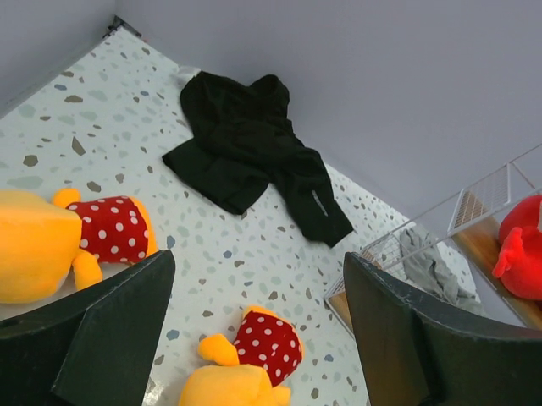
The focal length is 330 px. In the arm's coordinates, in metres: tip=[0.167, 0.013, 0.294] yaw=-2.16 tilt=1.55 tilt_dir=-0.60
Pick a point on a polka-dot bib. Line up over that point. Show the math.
Polka-dot bib: at (115, 233)
Going straight down, the gripper lands at: (108, 382)
Offset right in the image ≈ -0.047 m, after correcting for the viewing angle (in raw pixels, the point is right of the landing spot)
Offset up in the image ≈ 0.125 m
Image right, in the arm's axes = (cos(yaw), sin(yaw)) = (cos(-2.16), sin(-2.16)) = (-0.556, -0.831)
Image up, in the arm's axes = (-sin(yaw), cos(yaw)) = (0.831, -0.556)
Move = offset right × image right + offset up × image up = -0.047 × (-0.556, -0.831) + 0.125 × (0.831, -0.556) = (0.130, -0.030) m
Goal = tip + move = (0.167, 0.013) + (0.130, -0.030) = (0.297, -0.017) m
Length of the move = √(0.130² + (-0.030)²) = 0.133 m
Lined up before the move (within 0.02 m)? 0.133 ≥ 0.02, so no
